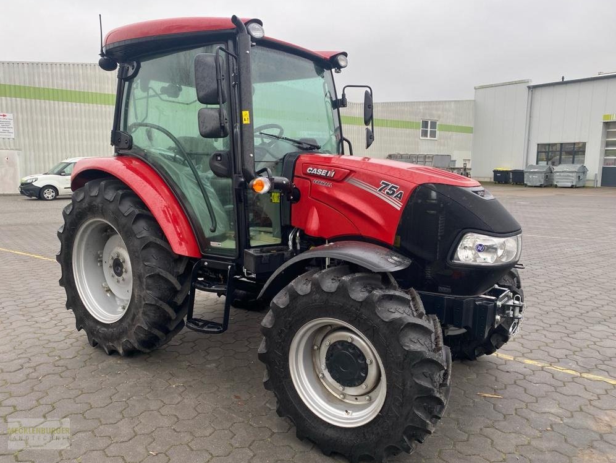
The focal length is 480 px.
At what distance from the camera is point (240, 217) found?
3369 millimetres

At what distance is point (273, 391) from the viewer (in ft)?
9.35

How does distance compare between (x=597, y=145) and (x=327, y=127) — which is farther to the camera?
(x=597, y=145)

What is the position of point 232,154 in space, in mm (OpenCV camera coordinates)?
(-523, -529, 3278)

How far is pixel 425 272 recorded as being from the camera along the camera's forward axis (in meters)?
2.86

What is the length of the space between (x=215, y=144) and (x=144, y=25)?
3.37ft

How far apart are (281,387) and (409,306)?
3.01 ft

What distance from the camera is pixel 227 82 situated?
3147 millimetres

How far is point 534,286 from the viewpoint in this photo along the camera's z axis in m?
6.43

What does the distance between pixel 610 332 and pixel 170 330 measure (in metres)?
4.19

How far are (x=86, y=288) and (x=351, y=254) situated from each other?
8.72ft

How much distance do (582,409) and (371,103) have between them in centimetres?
276

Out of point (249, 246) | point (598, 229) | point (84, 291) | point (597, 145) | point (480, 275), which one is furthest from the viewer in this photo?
point (597, 145)

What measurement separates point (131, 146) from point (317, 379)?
2.53m

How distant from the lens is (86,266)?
4203mm

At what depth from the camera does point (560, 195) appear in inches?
930

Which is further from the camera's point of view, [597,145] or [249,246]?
[597,145]

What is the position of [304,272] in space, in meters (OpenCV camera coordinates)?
(-0.02, 0.27, 3.13)

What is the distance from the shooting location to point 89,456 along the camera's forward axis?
8.68 ft

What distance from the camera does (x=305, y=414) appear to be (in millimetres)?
2755

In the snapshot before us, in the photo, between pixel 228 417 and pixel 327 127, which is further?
pixel 327 127

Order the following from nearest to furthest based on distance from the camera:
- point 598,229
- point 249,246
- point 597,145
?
point 249,246 → point 598,229 → point 597,145

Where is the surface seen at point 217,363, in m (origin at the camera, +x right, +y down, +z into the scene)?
(-0.73, 1.06, 3.84)
